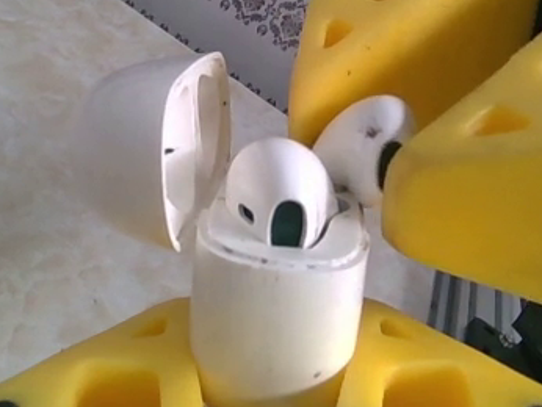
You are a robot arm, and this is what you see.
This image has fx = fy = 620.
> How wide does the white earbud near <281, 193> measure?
1.3 cm.
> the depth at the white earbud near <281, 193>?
6.8 cm.
